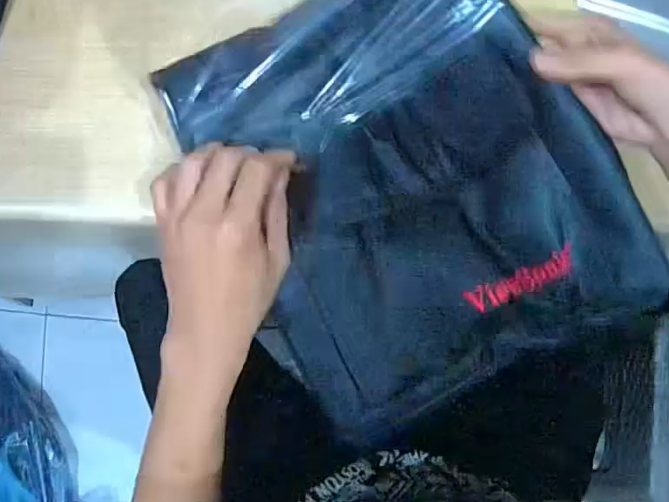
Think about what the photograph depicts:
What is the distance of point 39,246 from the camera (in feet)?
3.434

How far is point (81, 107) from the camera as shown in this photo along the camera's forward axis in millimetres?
375

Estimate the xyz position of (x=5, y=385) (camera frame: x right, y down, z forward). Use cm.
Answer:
(-67.9, 29.7, 93.9)

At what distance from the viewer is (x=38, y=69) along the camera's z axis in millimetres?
379

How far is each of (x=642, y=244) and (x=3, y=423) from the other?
42.16 inches

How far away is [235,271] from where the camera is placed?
29.3 centimetres

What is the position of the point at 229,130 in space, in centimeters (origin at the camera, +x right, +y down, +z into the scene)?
(-6.8, -7.8, 33.7)

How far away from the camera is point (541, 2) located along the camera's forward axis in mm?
447

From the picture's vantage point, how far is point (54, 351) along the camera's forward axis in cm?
105.1

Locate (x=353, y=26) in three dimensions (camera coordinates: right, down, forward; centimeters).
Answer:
(1.2, -14.0, 31.5)

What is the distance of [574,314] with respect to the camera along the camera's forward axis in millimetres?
329

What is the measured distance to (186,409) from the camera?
0.310 m

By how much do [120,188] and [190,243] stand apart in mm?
118

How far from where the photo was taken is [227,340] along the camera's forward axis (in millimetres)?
308
